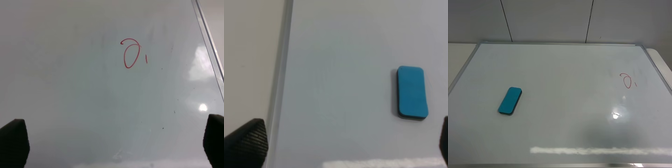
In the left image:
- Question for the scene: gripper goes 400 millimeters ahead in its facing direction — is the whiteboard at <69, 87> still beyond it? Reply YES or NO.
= NO
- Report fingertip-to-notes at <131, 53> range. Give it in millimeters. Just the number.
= 356
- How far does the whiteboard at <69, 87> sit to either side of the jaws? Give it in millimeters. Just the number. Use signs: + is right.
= -88
